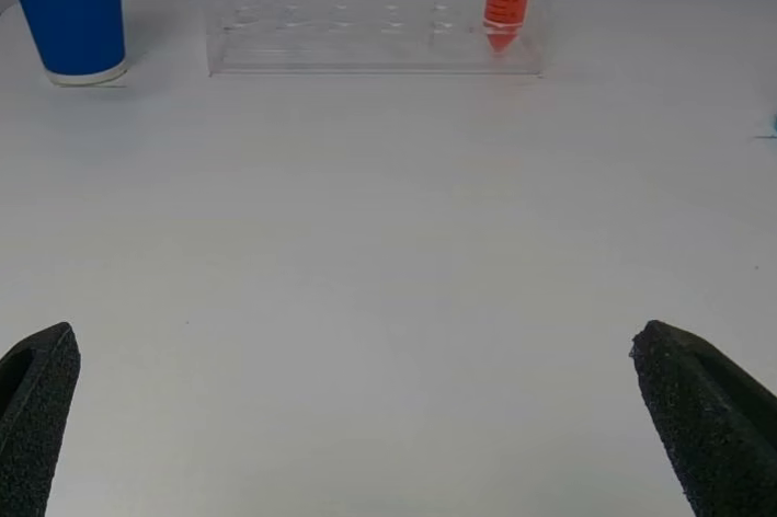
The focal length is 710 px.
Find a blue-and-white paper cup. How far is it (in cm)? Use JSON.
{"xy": [70, 41], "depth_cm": 48.2}
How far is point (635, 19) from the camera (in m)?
0.610
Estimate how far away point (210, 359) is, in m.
0.301
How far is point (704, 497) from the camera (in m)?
0.098
